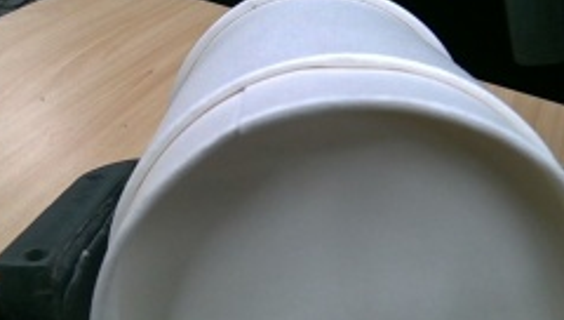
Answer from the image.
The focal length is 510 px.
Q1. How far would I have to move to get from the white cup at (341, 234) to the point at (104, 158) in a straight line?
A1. Estimated: 301 mm.

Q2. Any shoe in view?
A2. no

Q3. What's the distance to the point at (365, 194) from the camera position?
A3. Roughly 64 mm.

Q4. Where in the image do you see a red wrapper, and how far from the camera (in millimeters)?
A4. No red wrapper in view, so I can't say.

